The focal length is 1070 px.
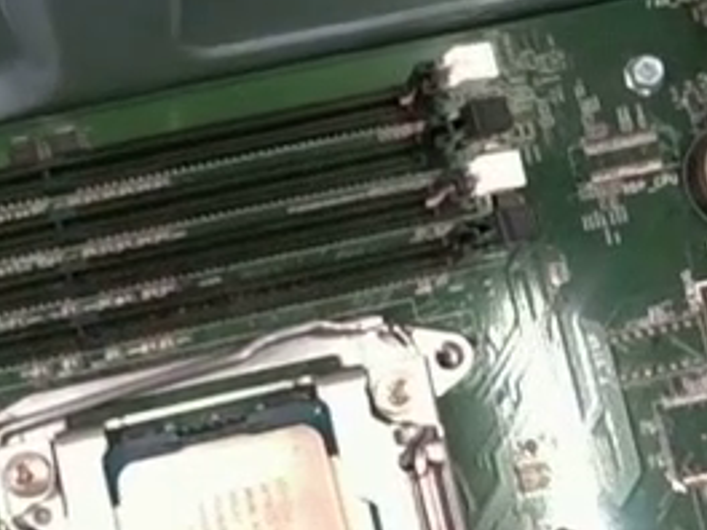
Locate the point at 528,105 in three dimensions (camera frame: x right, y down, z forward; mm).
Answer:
(34, -31, 221)

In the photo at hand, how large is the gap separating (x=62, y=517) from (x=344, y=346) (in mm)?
61

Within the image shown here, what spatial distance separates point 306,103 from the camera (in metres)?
0.212

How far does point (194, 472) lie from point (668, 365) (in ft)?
0.310

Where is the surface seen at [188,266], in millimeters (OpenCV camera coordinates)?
(-31, 0, 200)

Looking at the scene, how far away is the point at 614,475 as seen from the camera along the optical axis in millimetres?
208

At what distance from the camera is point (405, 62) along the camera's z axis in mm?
217

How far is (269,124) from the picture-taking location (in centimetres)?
20.7

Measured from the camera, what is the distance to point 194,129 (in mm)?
205

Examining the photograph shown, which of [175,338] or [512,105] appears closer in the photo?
[175,338]

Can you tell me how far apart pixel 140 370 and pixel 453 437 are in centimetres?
6.1

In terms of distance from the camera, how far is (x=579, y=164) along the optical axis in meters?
0.220

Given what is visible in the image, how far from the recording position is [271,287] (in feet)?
0.661

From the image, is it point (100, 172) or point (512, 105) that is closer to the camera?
point (100, 172)

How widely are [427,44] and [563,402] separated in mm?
75

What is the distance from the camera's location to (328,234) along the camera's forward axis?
0.205 meters

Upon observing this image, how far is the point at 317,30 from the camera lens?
0.684ft

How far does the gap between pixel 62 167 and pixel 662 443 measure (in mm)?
126

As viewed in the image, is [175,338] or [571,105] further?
[571,105]

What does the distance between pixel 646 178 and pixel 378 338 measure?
0.064m

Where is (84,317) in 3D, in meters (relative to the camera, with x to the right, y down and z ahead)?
(-0.050, 0.009, 0.193)
